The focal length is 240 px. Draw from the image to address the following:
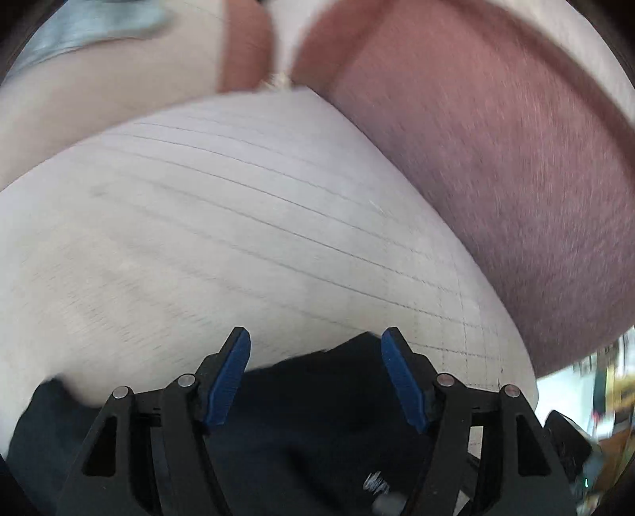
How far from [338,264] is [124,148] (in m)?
0.307

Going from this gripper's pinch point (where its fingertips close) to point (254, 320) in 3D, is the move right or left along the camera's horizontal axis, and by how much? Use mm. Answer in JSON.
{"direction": "left", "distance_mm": 46}

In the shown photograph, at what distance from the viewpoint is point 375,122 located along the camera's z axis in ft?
1.336

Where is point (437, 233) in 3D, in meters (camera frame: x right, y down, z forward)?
(0.163, -0.044, 0.299)

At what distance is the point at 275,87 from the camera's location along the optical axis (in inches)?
15.17

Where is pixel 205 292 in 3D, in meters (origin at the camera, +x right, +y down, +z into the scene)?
(-0.086, 0.020, 0.176)

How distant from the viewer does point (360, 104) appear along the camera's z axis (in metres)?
0.416

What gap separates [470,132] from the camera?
27.6cm

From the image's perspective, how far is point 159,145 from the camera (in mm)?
230

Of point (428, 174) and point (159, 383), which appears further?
point (428, 174)

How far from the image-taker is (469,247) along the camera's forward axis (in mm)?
332

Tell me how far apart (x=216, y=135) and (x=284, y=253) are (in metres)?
0.194

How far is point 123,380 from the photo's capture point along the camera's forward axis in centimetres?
12.2

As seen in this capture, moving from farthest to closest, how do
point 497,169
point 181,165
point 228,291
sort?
point 497,169 > point 181,165 > point 228,291

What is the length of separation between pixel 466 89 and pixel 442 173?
6.10 inches

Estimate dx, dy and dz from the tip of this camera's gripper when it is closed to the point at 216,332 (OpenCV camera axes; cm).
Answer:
(-7.3, 1.4, 3.4)

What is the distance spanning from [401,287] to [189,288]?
19.3 cm

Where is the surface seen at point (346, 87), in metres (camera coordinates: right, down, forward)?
(0.067, -0.392, 0.427)

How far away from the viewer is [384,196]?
0.297m

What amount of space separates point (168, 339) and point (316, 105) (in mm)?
433

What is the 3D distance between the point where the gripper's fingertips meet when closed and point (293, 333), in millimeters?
56

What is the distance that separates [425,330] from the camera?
21.7 centimetres

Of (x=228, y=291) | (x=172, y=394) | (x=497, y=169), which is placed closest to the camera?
(x=172, y=394)

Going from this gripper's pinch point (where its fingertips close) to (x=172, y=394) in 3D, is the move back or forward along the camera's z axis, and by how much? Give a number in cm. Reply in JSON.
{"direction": "back", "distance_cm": 7.0}

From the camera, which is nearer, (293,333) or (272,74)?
(293,333)

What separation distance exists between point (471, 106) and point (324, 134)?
0.241 meters

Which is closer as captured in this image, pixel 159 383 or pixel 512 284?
pixel 159 383
